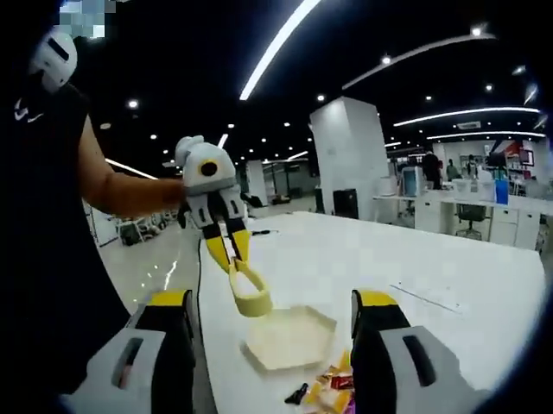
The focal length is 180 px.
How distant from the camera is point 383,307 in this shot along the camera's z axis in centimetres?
7.5

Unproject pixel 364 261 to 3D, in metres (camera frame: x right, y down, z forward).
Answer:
(0.384, 0.212, 0.681)

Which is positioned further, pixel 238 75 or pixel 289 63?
pixel 238 75

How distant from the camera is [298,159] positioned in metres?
5.878

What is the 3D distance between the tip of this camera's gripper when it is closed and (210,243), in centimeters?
12.1

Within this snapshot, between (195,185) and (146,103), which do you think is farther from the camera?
(146,103)

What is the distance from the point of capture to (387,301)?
3.10 inches

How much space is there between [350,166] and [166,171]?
20.208 feet

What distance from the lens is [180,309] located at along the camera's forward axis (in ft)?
0.256

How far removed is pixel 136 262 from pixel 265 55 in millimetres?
4449

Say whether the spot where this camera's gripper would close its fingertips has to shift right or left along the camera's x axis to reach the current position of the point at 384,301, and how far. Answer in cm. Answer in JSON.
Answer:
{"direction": "right", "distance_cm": 5.1}

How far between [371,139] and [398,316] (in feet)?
11.517

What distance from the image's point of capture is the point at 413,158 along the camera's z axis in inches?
151.60

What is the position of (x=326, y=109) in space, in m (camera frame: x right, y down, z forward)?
(1.014, -1.958, 2.991)

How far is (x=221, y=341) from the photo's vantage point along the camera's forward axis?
36.8cm

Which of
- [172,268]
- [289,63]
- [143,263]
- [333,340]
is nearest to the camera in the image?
[333,340]

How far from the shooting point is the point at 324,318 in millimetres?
385

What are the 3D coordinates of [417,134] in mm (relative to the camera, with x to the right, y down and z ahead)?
(4924, -2609, 4346)

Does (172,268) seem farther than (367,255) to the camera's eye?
Yes

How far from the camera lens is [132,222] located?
14.853 ft

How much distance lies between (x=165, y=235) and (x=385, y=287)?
6.280 metres

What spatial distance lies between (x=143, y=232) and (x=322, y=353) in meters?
6.203

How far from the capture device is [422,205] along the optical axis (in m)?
1.723

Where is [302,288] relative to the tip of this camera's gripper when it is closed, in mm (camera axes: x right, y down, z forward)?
(92, 212, 460)

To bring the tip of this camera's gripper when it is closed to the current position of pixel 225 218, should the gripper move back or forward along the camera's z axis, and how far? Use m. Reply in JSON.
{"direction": "forward", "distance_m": 0.121}

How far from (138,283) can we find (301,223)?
109.60 inches

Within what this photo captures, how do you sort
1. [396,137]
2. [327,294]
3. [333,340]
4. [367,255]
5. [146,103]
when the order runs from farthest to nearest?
[396,137]
[146,103]
[367,255]
[327,294]
[333,340]
